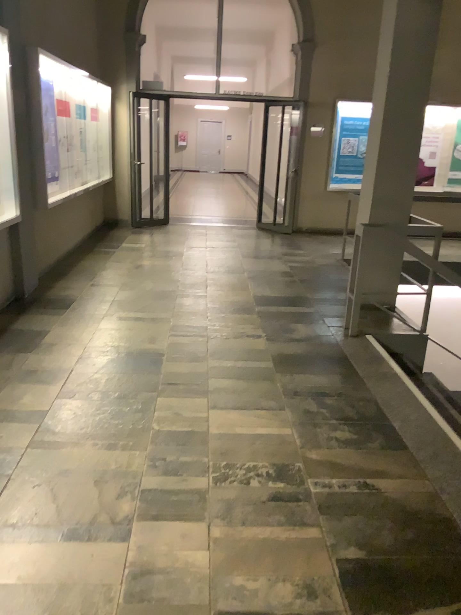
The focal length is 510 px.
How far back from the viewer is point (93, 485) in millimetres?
2248

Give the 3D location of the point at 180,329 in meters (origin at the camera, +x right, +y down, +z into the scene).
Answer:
(-0.40, 0.23, 4.16)

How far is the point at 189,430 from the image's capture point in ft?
8.93

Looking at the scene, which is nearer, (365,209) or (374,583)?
(374,583)

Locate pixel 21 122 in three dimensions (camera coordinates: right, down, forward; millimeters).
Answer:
(-1750, -1499, 4285)

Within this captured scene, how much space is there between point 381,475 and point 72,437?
1.54 metres

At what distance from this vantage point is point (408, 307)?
479 centimetres

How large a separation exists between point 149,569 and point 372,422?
1.56 m

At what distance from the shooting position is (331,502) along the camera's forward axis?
2.22 metres

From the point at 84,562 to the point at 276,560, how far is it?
70 centimetres

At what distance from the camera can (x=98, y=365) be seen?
11.3 ft

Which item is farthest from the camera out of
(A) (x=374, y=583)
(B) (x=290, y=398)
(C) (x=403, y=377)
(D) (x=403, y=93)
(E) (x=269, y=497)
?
(D) (x=403, y=93)

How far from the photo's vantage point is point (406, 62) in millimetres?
4363

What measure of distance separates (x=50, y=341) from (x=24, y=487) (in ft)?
5.66

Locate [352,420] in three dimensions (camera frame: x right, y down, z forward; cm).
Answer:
(71, 69, 292)

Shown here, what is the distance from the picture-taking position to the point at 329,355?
381 centimetres

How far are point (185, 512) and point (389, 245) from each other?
131 inches

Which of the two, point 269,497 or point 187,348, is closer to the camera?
point 269,497

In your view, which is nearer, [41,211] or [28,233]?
[28,233]

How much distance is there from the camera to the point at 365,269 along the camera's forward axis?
15.4 ft

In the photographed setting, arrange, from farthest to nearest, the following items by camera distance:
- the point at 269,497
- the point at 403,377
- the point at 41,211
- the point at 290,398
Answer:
the point at 41,211 > the point at 403,377 > the point at 290,398 > the point at 269,497

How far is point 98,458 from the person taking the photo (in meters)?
2.44

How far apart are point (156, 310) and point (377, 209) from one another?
7.26ft
